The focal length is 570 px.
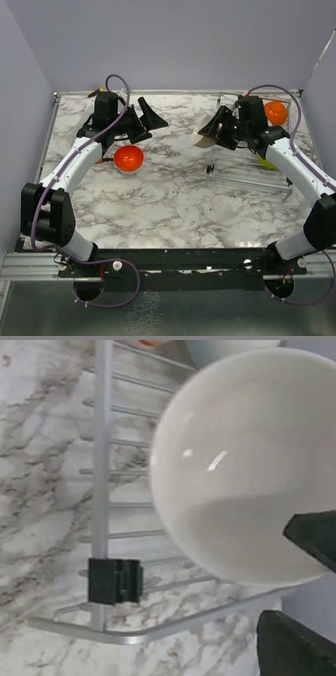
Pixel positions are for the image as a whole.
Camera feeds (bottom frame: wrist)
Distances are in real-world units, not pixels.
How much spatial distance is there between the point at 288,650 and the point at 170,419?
0.18 meters

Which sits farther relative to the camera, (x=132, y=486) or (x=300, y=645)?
(x=132, y=486)

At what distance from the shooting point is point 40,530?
0.42 metres

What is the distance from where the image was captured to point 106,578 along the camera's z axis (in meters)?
0.37

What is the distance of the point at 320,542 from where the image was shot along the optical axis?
10.42 inches

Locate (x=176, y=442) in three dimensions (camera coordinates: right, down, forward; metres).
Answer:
(0.003, -0.032, 0.290)

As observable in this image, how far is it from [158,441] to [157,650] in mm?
331

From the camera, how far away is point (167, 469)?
289 millimetres

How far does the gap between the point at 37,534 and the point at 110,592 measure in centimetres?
8.5

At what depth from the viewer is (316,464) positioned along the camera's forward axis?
308 mm

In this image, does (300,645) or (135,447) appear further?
(135,447)

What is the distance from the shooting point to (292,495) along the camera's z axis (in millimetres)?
312

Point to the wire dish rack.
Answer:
(104, 485)

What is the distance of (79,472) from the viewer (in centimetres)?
45.7

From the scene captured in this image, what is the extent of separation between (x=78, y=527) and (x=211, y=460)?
0.18 m

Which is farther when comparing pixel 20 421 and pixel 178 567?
pixel 178 567

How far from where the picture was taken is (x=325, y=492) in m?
0.31

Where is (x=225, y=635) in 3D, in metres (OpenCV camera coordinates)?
(0.068, 0.154, 0.688)
